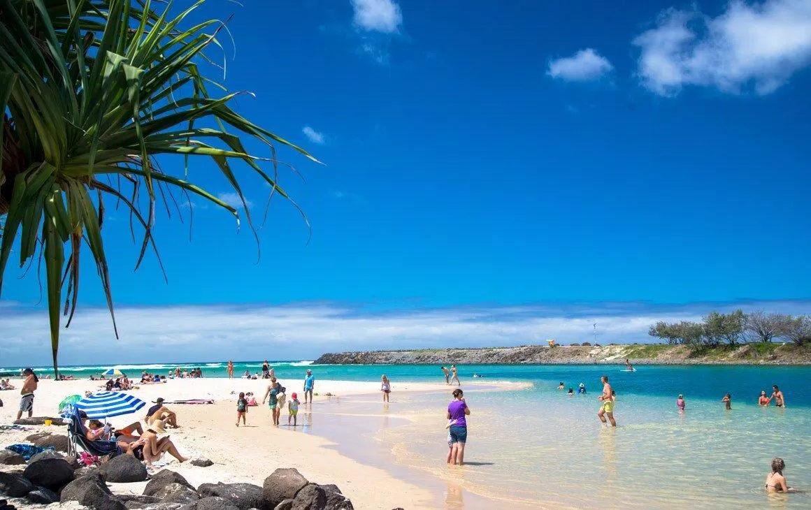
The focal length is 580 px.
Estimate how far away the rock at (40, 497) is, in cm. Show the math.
Endpoints: (26, 495), (59, 498)
Real size ≈ 36.6 cm
Apparent size = √((59 − 26)² + (498 − 495)²) = 33 px
Depth = focal length × real size ÷ apparent size = 580 × 36.6 ÷ 33 = 643.3 cm
